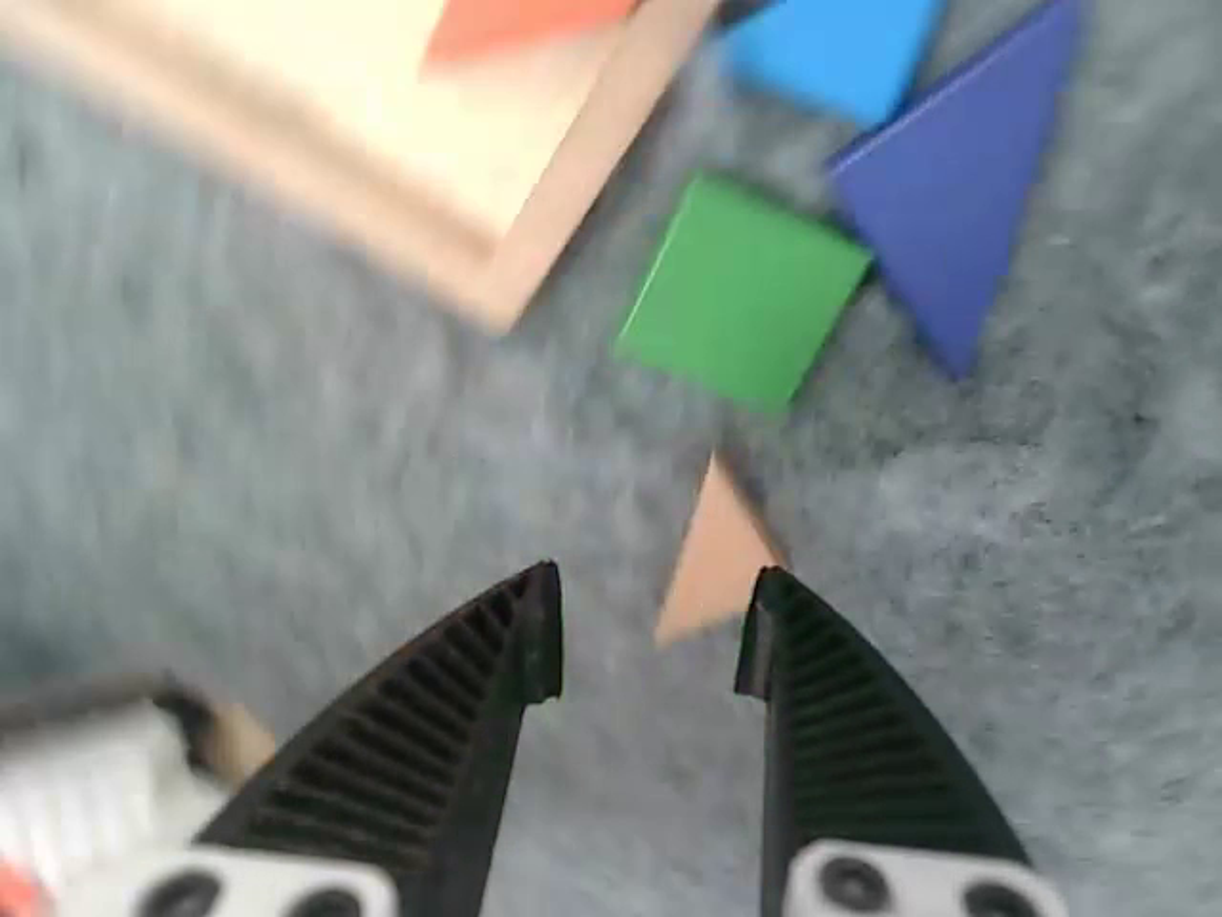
I'm about to grab the green square. How wide is it (centimeters)? Answer: 3.4cm.
I want to know how far the green square at pixel (x=741, y=291) is from the small tan triangle at pixel (x=715, y=556). (Unit: centimeters) Answer: 5.6cm.
From the camera's point of view, is the dark blue triangle at pixel (x=955, y=180) or the small tan triangle at pixel (x=715, y=556) farther away? Answer: The small tan triangle.
